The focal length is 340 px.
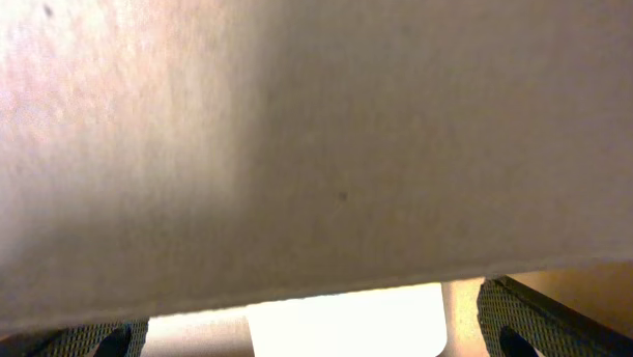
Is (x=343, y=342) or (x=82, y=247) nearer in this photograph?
(x=82, y=247)

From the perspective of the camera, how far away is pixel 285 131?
0.044m

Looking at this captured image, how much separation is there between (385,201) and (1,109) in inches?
1.94

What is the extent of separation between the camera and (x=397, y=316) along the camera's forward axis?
13.5cm

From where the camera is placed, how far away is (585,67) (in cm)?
4.6

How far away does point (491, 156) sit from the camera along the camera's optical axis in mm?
46

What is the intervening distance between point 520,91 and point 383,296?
0.345 feet

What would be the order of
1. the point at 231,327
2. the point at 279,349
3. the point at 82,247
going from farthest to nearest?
1. the point at 231,327
2. the point at 279,349
3. the point at 82,247

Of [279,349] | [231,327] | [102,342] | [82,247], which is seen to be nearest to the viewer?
[82,247]

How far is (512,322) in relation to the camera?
0.264ft

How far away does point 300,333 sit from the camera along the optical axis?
13.2 centimetres

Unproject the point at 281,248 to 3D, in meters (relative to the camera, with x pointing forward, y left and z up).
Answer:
(0.044, 0.005, -0.009)

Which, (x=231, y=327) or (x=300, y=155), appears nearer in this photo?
(x=300, y=155)

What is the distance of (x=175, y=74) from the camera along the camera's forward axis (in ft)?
0.138

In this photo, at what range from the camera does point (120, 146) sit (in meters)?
0.042

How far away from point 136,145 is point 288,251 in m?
0.024

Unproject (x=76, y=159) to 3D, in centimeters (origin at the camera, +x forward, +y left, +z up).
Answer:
(4.1, 3.0, 0.2)

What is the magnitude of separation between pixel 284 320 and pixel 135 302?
98 mm

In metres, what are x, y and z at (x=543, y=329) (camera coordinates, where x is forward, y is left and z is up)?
(0.070, -0.047, -0.031)

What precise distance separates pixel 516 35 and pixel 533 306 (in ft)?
0.191

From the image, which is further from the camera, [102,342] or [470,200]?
[102,342]

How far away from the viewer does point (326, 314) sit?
131 mm
